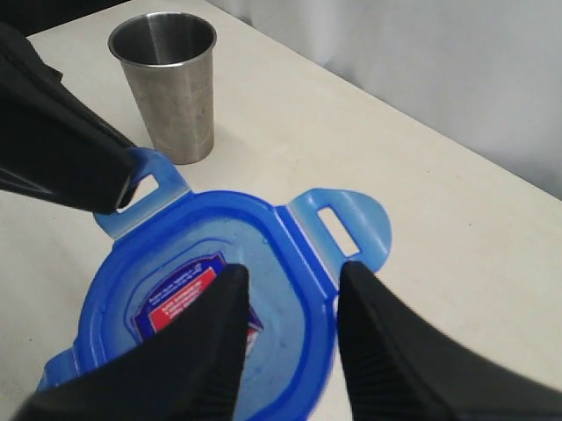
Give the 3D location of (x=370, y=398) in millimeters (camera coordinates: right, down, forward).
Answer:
(18, 40, 86)

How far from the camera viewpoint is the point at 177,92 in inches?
14.64

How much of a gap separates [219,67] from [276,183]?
0.697 feet

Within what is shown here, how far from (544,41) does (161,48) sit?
339 mm

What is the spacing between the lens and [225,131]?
479mm

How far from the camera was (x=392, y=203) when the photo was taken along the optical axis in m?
0.418

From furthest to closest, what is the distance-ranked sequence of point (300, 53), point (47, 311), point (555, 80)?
point (300, 53) → point (555, 80) → point (47, 311)

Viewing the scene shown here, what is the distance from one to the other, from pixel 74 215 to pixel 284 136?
224 millimetres

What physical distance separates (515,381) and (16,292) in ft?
1.220

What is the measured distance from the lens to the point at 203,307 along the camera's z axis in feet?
0.294

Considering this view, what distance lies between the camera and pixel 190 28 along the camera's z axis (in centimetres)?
40.1

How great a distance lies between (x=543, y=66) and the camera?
0.383 metres

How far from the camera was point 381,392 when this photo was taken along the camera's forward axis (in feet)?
0.251

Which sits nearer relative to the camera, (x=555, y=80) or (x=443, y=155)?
(x=555, y=80)

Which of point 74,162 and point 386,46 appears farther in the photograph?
point 386,46

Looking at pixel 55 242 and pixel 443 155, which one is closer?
pixel 55 242

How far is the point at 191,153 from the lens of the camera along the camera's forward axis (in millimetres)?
433

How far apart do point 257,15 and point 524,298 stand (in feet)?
1.570

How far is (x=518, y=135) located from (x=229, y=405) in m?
0.436

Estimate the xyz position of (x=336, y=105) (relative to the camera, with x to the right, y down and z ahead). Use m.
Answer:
(0.067, -0.104, 0.516)

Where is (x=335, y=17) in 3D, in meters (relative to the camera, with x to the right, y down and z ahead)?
(0.065, -0.208, 0.516)

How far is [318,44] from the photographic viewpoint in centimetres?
55.9

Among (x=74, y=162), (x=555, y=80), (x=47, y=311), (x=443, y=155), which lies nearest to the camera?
(x=74, y=162)
